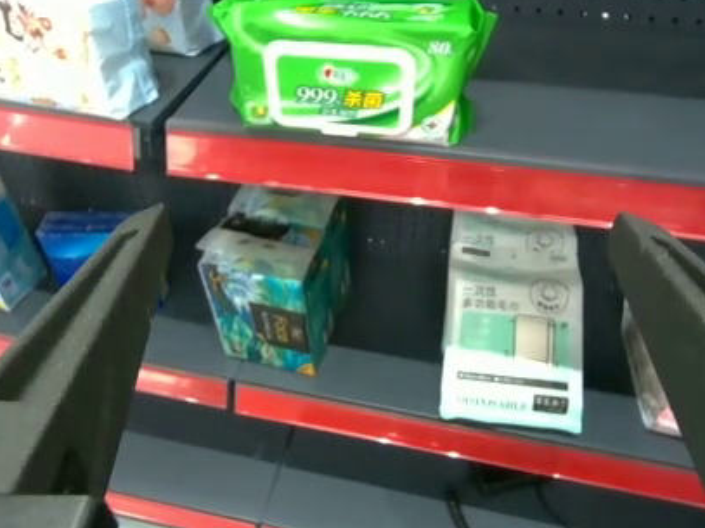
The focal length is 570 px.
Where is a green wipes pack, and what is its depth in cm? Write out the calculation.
Location: (354, 63)
Opposite edges: (234, 61), (471, 70)
Apparent span = √((471 - 234)² + (70 - 61)²) = 237 px
True span ≈ 17.7 cm
Distance from the camera = focal length × true span / apparent span = 570 × 17.7 / 237 = 42.6 cm
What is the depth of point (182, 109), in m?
0.498
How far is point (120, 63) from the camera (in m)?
0.470
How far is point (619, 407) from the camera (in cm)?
72.4
